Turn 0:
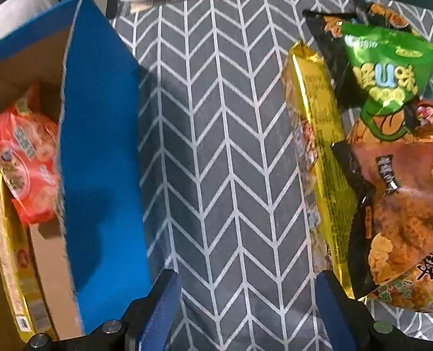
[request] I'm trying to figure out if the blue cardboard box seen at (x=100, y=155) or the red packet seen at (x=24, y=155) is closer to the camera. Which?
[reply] The blue cardboard box
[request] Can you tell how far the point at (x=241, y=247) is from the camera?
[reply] 20.4 cm
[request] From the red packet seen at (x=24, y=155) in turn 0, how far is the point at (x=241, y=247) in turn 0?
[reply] 21.6 cm
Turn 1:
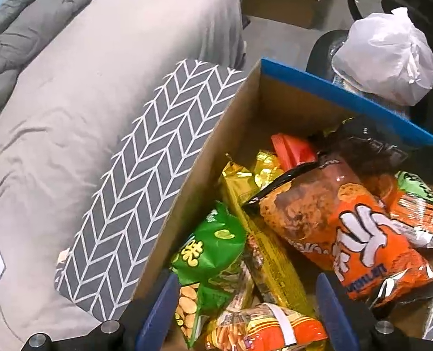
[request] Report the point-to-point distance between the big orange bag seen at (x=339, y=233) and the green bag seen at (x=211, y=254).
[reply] 10.1 cm
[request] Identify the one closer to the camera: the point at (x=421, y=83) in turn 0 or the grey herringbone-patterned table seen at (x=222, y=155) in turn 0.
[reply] The point at (x=421, y=83) in turn 0
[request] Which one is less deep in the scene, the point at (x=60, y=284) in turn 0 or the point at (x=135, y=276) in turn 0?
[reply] The point at (x=135, y=276) in turn 0
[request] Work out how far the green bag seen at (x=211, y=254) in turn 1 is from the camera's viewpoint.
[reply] 20.8 cm
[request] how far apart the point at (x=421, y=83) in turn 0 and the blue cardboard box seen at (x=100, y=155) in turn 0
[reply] 22.1 cm
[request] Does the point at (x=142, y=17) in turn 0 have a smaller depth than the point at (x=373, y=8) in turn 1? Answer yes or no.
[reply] Yes
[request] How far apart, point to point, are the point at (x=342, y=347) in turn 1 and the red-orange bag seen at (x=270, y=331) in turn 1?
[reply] 12.2 cm
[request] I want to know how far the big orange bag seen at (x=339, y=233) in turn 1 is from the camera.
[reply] 16.6 cm
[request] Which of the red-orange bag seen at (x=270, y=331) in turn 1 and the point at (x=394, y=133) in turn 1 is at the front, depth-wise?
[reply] The red-orange bag seen at (x=270, y=331) in turn 1
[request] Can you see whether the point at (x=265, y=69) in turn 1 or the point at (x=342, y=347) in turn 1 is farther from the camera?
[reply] The point at (x=265, y=69) in turn 1
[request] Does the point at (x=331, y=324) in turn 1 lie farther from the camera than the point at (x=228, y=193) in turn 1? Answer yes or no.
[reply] No
